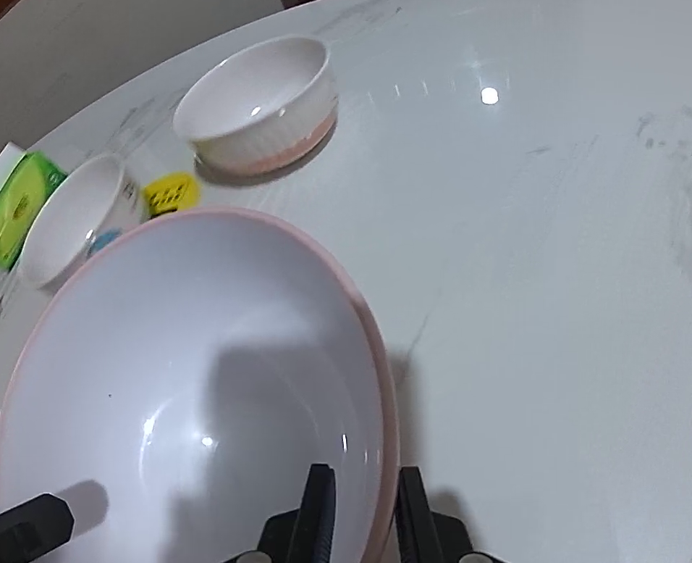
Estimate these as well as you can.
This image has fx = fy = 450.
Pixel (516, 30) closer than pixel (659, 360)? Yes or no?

No.

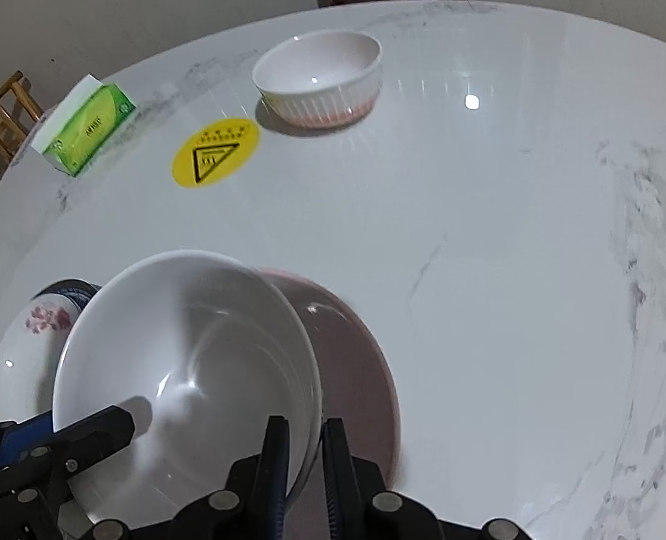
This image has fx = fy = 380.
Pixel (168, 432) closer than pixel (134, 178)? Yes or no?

Yes.

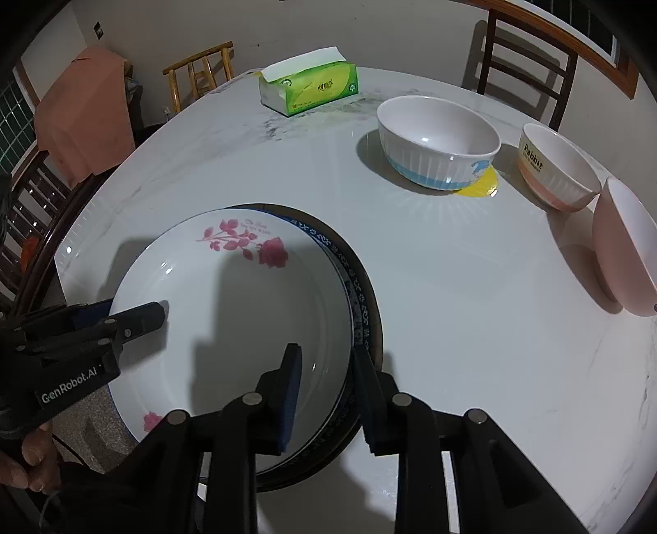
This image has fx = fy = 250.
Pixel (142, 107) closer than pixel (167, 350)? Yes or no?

No.

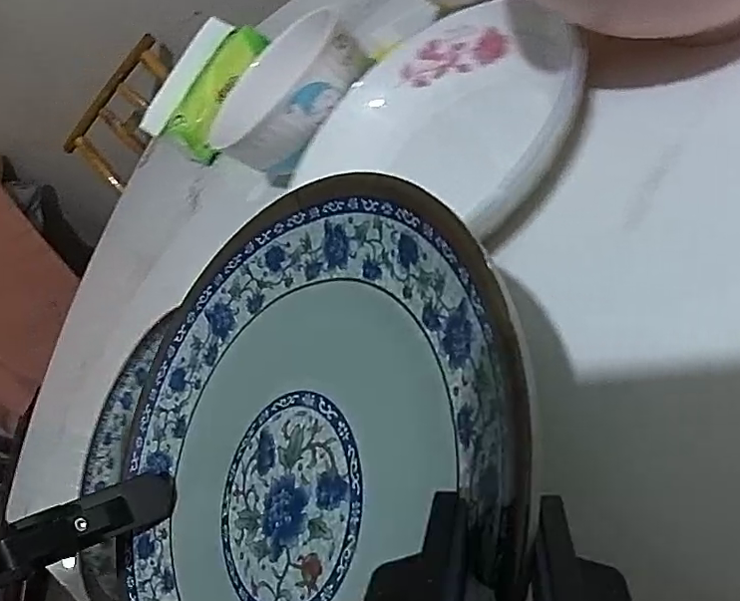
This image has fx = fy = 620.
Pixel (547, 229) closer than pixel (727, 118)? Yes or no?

No.

